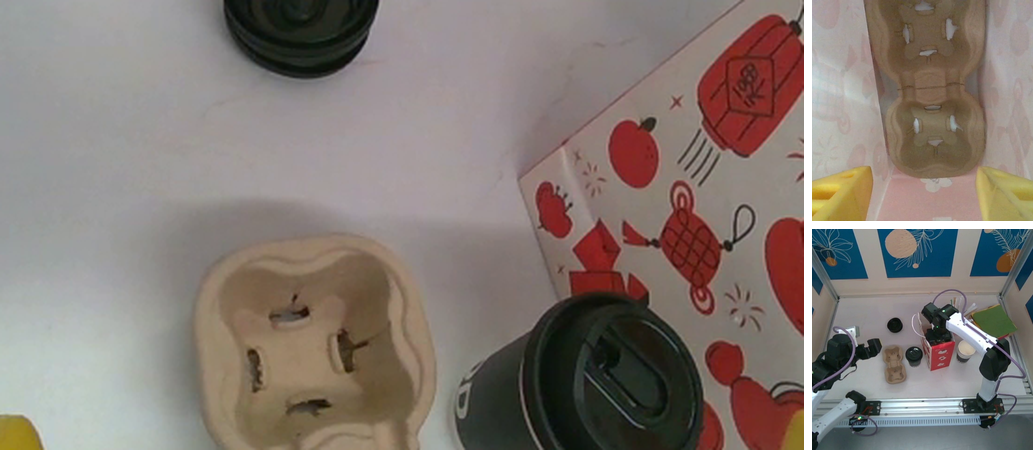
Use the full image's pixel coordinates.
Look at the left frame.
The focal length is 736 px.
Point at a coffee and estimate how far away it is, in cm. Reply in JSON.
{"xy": [601, 394], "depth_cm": 29.9}
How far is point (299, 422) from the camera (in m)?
0.34
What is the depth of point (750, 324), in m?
0.33
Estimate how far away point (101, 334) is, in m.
0.35
